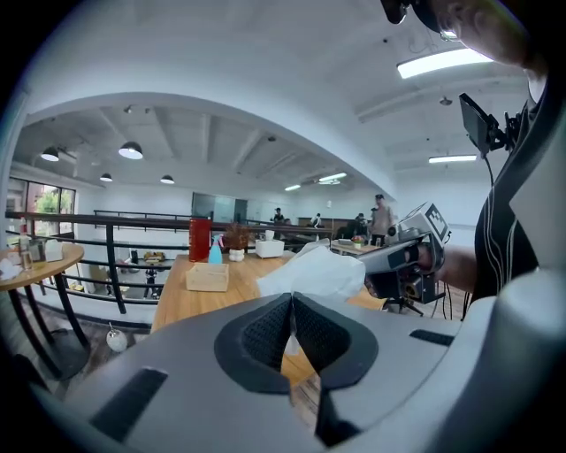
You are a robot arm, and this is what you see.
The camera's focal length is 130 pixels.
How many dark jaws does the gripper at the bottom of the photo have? The gripper has two dark jaws.
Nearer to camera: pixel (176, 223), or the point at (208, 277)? The point at (208, 277)
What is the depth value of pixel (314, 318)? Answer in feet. 0.3 feet
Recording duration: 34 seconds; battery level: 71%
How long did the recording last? The recording lasted 34 seconds.
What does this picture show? A fisheye view past a gripper's dark jaws shows a wooden table with various items on it, a person at the right holding a device, and a large white-walled room with railings and hanging lamps.
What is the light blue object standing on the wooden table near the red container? It is a bottle that looks like a spray bottle.
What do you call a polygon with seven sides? A heptagon
